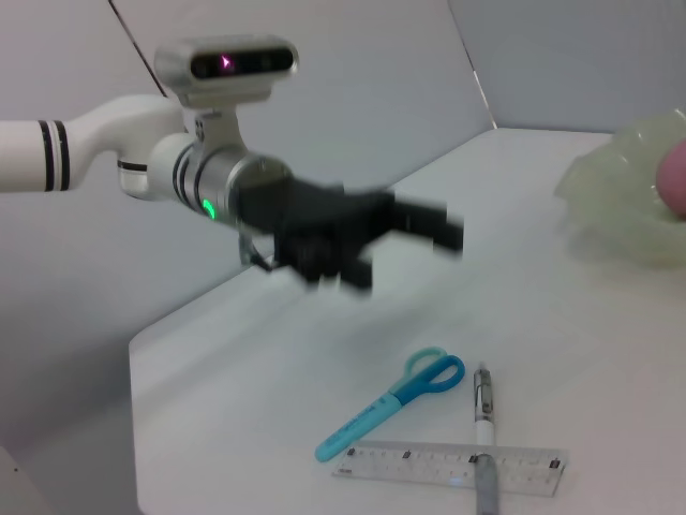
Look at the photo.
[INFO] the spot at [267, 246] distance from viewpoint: 35.8 in.
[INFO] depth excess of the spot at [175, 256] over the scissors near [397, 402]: 15.9 in.
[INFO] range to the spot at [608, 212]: 20.5 in.
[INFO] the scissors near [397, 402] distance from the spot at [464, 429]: 2.4 in.
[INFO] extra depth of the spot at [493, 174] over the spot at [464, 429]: 15.2 in.
